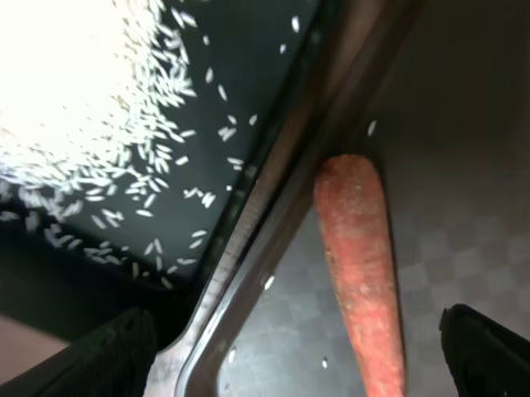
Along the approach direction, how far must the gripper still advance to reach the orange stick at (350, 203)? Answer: Around 4.5 centimetres
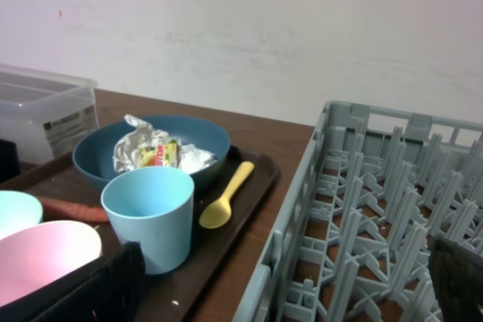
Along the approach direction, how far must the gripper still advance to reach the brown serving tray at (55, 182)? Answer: Around 26.5 centimetres
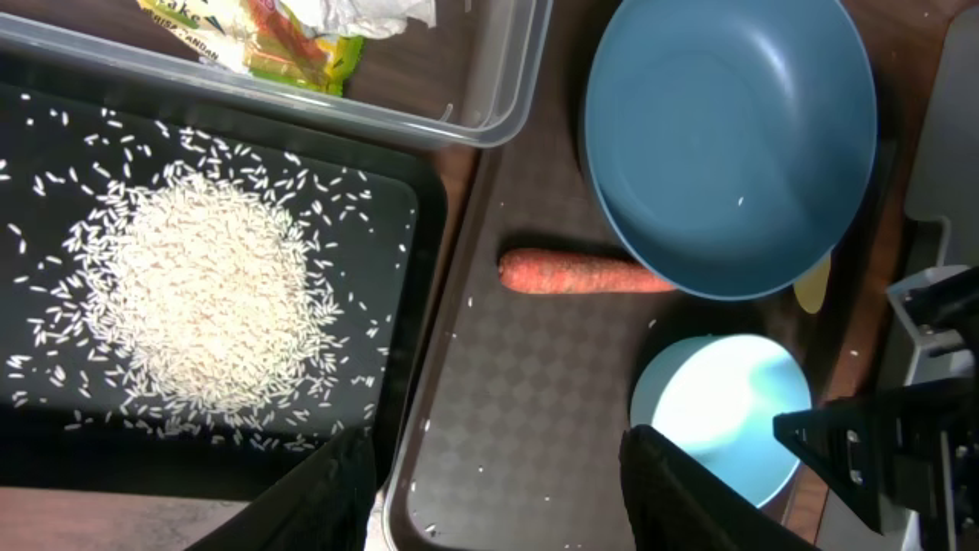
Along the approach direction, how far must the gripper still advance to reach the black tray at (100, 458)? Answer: Around 11.4 centimetres
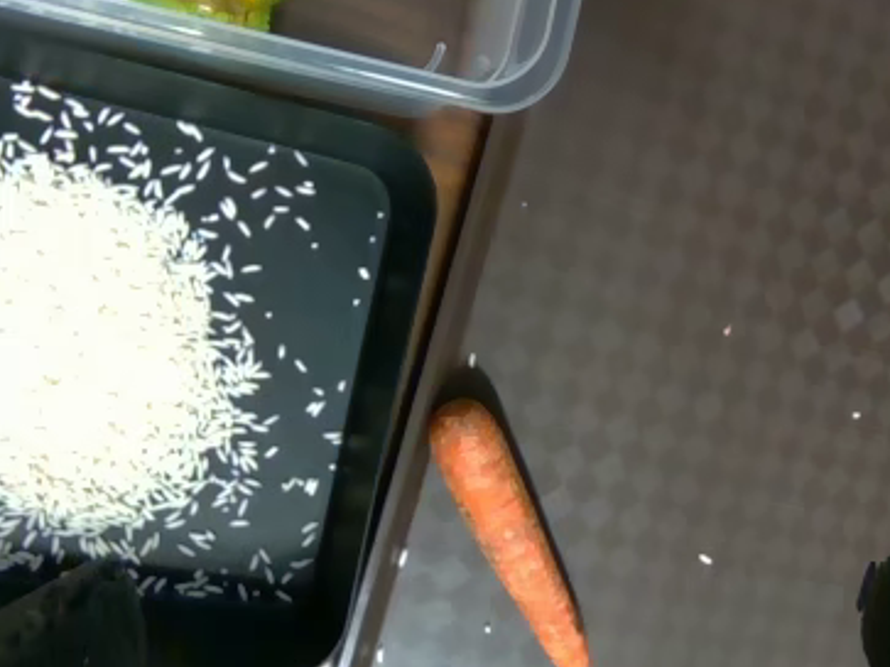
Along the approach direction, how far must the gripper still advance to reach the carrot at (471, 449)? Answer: Around 16.5 centimetres
